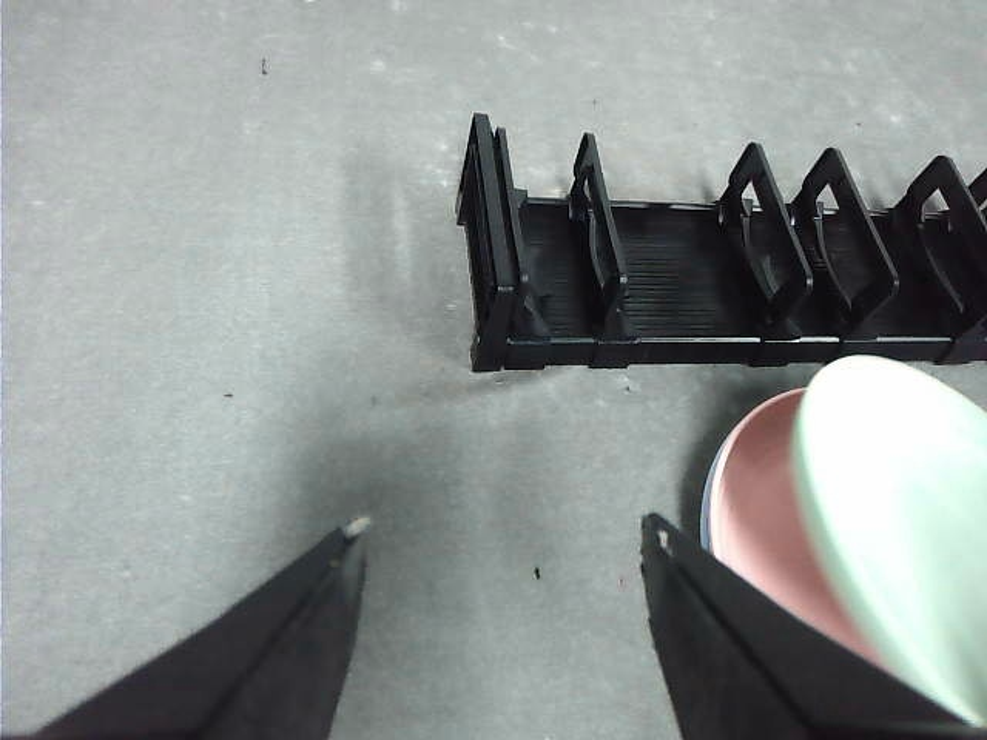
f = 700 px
- TCP to the green plate seen at (x=902, y=524) along tool axis: 16.2 cm
- required lateral move for the green plate seen at (x=902, y=524): Right
